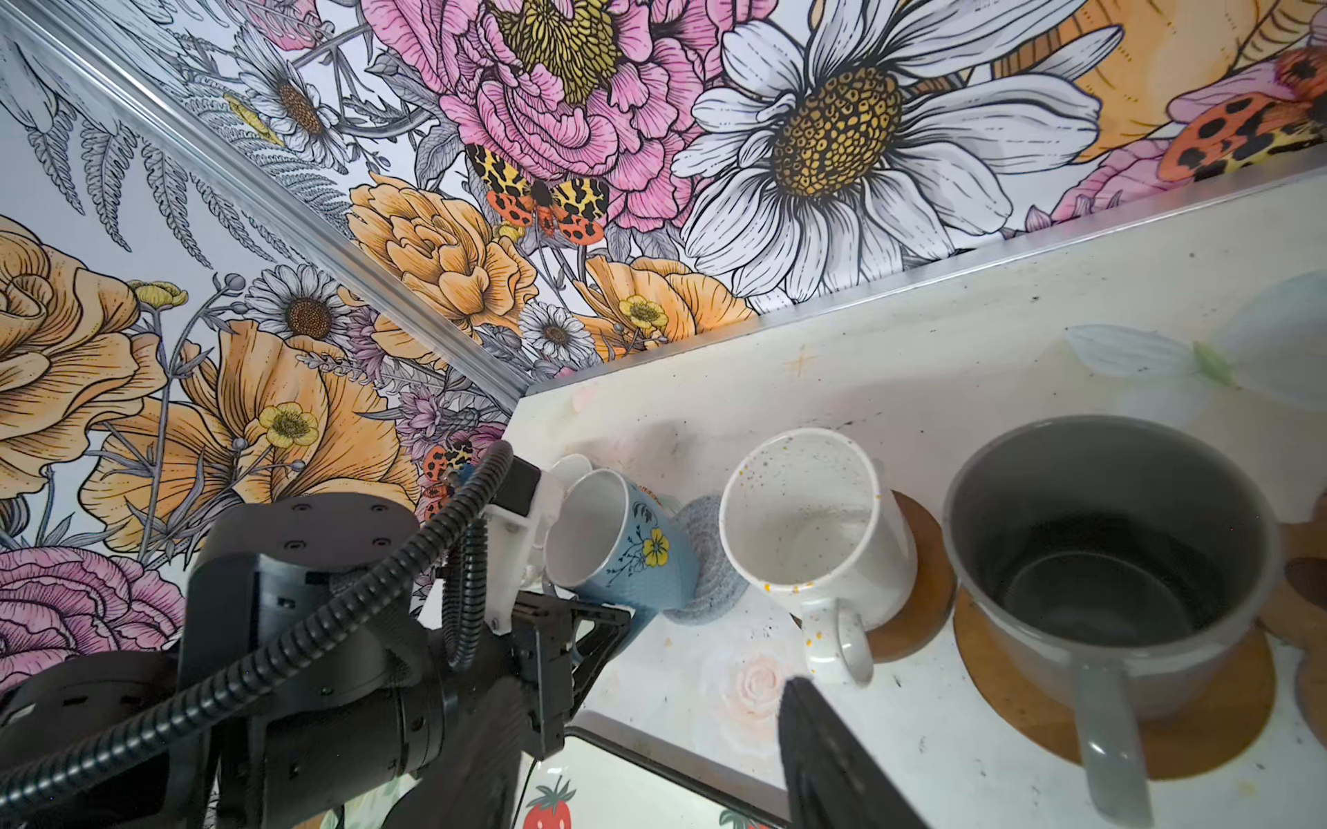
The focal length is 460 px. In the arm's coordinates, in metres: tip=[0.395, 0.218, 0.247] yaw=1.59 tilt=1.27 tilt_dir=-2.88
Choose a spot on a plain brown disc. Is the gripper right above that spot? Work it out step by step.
Plain brown disc: at (927, 581)
Where the gripper would land: (932, 804)
Offset right in the image ≈ 0.037 m
Offset up in the image ≈ 0.098 m
Image right, in the arm's axes = (cos(yaw), sin(yaw)) = (cos(1.59), sin(1.59)) = (-0.019, 1.000)
Image up, in the arm's axes = (-sin(yaw), cos(yaw)) = (-1.000, -0.019)
Move = offset right * image right + offset up * image up = 0.037 * (-0.019, 1.000) + 0.098 * (-1.000, -0.019) = (-0.099, 0.035) m
Goal = tip + move = (0.395, 0.218) + (-0.099, 0.035) = (0.296, 0.253) m
Length of the move = sqrt((-0.099)^2 + 0.035^2) = 0.105 m
Lined up (within 0.02 m)? 0.105 >= 0.02, so no
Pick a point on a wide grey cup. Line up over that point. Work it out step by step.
Wide grey cup: at (1106, 567)
Where the gripper would land: (932, 804)
Offset right in the image ≈ 0.114 m
Offset up in the image ≈ 0.080 m
Image right, in the arm's axes = (cos(yaw), sin(yaw)) = (cos(1.59), sin(1.59)) = (-0.019, 1.000)
Image up, in the arm's axes = (-sin(yaw), cos(yaw)) = (-1.000, -0.019)
Move = offset right * image right + offset up * image up = 0.114 * (-0.019, 1.000) + 0.080 * (-1.000, -0.019) = (-0.082, 0.112) m
Goal = tip + move = (0.395, 0.218) + (-0.082, 0.112) = (0.313, 0.330) m
Length of the move = sqrt((-0.082)^2 + 0.112^2) = 0.139 m
Lined up to begin with (within 0.02 m)? 0.139 >= 0.02, so no
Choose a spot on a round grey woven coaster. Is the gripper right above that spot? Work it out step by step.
Round grey woven coaster: at (707, 567)
Where the gripper would land: (932, 804)
Offset right in the image ≈ -0.114 m
Offset up in the image ≈ 0.154 m
Image right, in the arm's axes = (cos(yaw), sin(yaw)) = (cos(1.59), sin(1.59)) = (-0.019, 1.000)
Image up, in the arm's axes = (-sin(yaw), cos(yaw)) = (-1.000, -0.019)
Move = offset right * image right + offset up * image up = -0.114 * (-0.019, 1.000) + 0.154 * (-1.000, -0.019) = (-0.152, -0.117) m
Goal = tip + move = (0.395, 0.218) + (-0.152, -0.117) = (0.243, 0.101) m
Length of the move = sqrt((-0.152)^2 + (-0.117)^2) = 0.192 m
Lined up (within 0.02 m)? 0.192 >= 0.02, so no
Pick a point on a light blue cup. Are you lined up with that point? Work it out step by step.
Light blue cup: at (631, 553)
Where the gripper would land: (932, 804)
Offset right in the image ≈ -0.114 m
Offset up in the image ≈ 0.125 m
Image right, in the arm's axes = (cos(yaw), sin(yaw)) = (cos(1.59), sin(1.59)) = (-0.019, 1.000)
Image up, in the arm's axes = (-sin(yaw), cos(yaw)) = (-1.000, -0.019)
Move = offset right * image right + offset up * image up = -0.114 * (-0.019, 1.000) + 0.125 * (-1.000, -0.019) = (-0.123, -0.116) m
Goal = tip + move = (0.395, 0.218) + (-0.123, -0.116) = (0.272, 0.102) m
Length of the move = sqrt((-0.123)^2 + (-0.116)^2) = 0.169 m
Lined up (within 0.02 m)? 0.169 >= 0.02, so no
